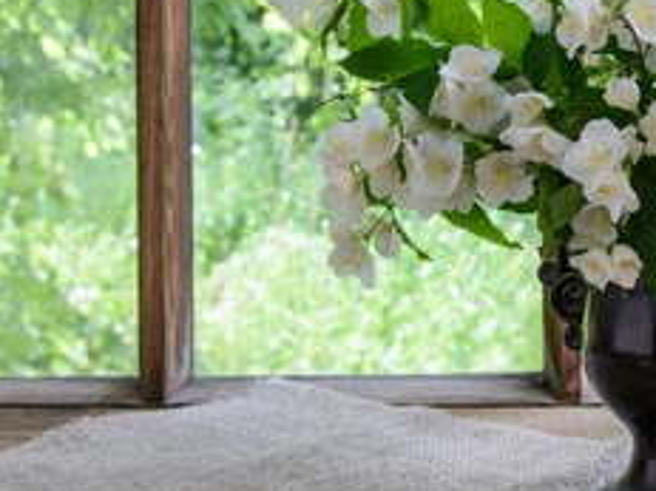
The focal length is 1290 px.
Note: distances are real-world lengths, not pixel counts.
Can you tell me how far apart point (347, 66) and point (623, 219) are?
234 mm

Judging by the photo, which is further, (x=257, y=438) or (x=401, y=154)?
(x=257, y=438)

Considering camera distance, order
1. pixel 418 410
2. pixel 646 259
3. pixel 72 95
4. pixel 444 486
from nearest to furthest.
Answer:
pixel 646 259 < pixel 444 486 < pixel 418 410 < pixel 72 95

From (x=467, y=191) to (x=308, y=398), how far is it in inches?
23.9

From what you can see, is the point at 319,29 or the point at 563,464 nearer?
the point at 319,29

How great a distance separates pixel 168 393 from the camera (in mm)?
1605

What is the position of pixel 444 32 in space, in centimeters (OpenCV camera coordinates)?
(9, -16, 97)

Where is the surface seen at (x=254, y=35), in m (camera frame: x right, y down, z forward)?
(-0.10, -0.29, 1.78)

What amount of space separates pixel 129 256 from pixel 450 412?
20.6 inches

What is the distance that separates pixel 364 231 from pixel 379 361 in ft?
2.44

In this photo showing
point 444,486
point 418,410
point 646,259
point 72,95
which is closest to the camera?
point 646,259

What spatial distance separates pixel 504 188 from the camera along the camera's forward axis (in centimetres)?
93

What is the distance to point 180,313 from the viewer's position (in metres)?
1.61

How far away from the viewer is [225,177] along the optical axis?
1740mm

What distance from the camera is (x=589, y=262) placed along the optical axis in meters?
0.90

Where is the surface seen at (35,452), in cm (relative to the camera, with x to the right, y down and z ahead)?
(-29, 21, 137)

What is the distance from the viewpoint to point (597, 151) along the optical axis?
33.8 inches

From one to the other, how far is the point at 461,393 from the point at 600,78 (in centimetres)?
70

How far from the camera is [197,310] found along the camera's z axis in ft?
5.65

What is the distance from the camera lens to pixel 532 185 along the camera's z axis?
95 cm

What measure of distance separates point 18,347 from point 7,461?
1.62 ft

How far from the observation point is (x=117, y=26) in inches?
69.5

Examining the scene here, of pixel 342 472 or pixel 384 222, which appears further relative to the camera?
pixel 342 472
